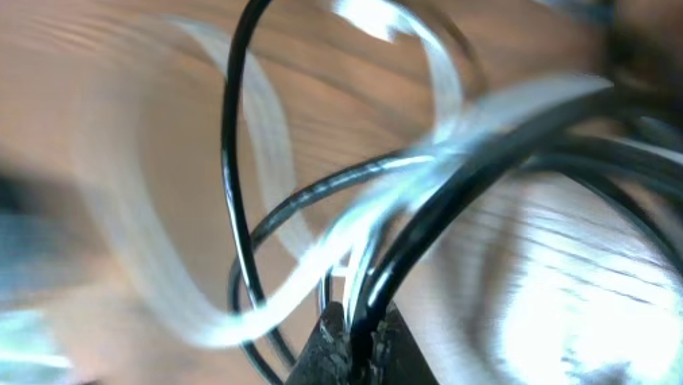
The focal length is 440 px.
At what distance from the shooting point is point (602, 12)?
0.114 meters

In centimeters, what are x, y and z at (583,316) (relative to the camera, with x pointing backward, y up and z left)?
(-12.8, -3.7, -7.2)

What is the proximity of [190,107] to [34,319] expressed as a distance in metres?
0.779

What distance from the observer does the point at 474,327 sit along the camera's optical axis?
0.155m

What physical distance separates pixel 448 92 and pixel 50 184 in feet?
2.015

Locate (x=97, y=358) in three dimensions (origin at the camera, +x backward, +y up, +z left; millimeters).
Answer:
(-532, -200, 293)

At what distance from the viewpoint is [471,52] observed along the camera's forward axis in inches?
5.60

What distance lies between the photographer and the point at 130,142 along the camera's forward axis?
1.202 feet

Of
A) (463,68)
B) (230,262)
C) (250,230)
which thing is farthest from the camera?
(230,262)

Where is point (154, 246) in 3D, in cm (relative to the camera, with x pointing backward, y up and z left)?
(-35.6, -4.4, 15.1)

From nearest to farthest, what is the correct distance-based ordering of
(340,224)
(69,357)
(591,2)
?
(591,2), (340,224), (69,357)

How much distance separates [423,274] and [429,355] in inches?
1.27

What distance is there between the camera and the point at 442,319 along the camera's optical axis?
16.4 cm

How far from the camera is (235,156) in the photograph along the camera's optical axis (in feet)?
0.825

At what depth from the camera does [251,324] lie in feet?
0.862

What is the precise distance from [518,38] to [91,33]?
0.407 metres

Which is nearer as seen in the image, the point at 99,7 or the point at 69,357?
the point at 99,7

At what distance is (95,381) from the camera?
551mm

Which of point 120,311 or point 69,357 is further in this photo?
point 69,357

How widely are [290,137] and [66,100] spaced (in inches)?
15.53

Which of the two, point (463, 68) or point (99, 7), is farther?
point (99, 7)

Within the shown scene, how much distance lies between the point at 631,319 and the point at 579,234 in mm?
26

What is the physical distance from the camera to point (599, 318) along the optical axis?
124mm
